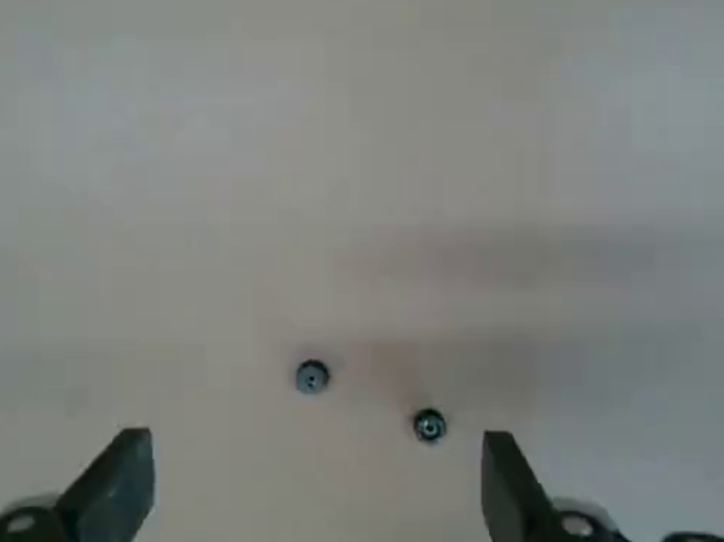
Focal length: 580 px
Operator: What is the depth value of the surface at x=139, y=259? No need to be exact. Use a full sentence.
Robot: The camera sees the surface at x=139, y=259 at a depth of 37 cm.
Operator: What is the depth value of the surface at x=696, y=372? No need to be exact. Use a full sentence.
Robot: The camera sees the surface at x=696, y=372 at a depth of 38 cm.
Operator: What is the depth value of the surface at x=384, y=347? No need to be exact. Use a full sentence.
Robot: The camera sees the surface at x=384, y=347 at a depth of 38 cm.
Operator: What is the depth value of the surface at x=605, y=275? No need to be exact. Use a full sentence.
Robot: The camera sees the surface at x=605, y=275 at a depth of 37 cm.
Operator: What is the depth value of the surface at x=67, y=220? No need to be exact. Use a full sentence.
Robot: The camera sees the surface at x=67, y=220 at a depth of 36 cm.
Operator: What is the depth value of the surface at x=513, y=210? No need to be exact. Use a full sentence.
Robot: The camera sees the surface at x=513, y=210 at a depth of 37 cm.
